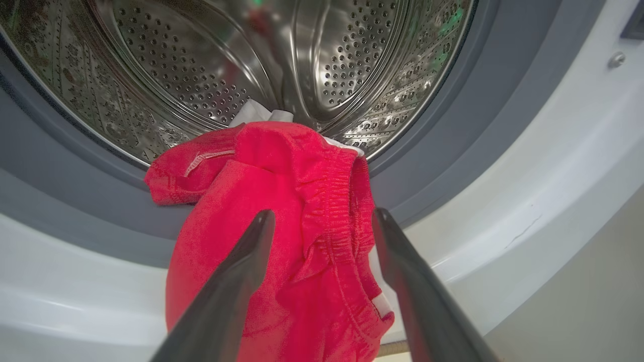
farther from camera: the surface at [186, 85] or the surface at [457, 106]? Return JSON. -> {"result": "surface at [186, 85]"}
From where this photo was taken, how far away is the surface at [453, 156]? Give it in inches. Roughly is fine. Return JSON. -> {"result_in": 6}
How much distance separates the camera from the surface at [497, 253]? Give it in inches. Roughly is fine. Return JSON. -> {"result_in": 8}
